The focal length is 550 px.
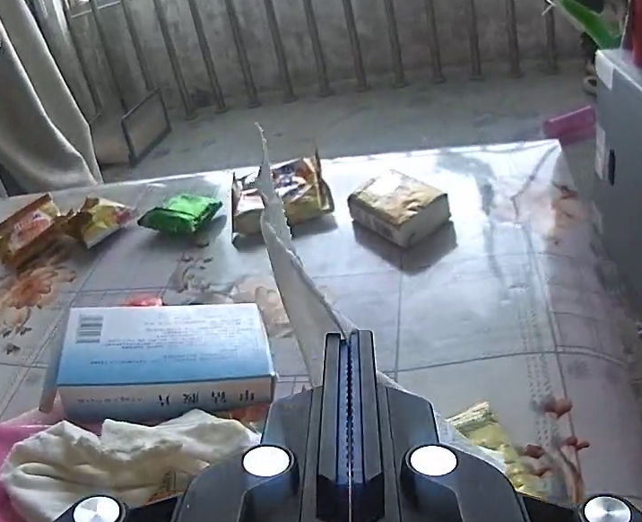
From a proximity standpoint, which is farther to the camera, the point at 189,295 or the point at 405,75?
the point at 405,75

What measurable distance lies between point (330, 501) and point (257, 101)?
222.1 centimetres

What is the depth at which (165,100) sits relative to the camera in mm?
2220

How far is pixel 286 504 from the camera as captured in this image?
0.270 feet

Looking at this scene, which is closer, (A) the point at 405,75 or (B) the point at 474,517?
(B) the point at 474,517

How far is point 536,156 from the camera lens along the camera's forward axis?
496 millimetres

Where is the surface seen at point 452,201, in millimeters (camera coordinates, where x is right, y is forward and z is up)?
(114, 466, 51)

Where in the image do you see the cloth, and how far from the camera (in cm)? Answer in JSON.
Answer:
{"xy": [126, 458], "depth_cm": 24.6}

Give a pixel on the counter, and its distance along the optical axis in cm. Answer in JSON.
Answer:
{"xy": [485, 256], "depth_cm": 39.9}

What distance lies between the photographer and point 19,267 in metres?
0.548

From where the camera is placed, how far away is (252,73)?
210.8 centimetres

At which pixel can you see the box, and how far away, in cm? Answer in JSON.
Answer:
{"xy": [168, 353], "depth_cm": 32.2}

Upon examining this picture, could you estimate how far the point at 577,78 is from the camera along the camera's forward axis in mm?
1783

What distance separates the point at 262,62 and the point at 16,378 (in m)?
1.890

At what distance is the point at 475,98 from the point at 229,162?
872mm

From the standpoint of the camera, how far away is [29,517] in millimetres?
221

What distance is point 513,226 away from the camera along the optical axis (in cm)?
41.8

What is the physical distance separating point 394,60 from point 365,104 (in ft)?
0.766

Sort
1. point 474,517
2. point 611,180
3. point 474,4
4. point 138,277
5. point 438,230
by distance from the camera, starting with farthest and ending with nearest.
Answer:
point 474,4 > point 611,180 > point 138,277 > point 438,230 > point 474,517

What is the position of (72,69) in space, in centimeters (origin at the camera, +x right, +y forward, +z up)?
(-111.6, 215.9, 82.2)
